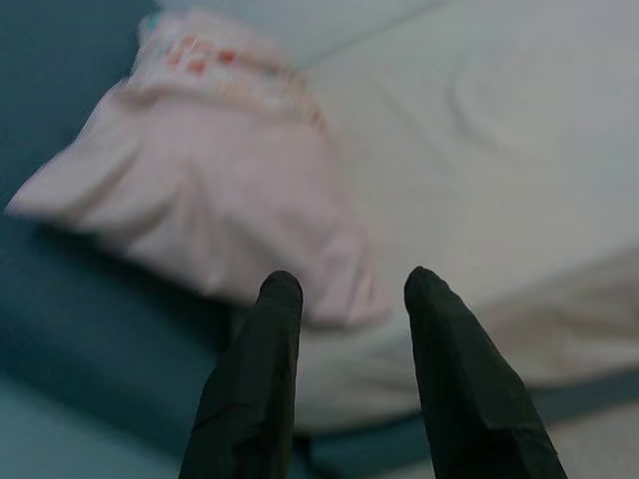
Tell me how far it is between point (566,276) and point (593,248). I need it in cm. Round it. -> 4
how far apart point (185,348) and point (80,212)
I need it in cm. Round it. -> 21
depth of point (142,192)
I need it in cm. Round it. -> 38
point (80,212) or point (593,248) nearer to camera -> point (80,212)
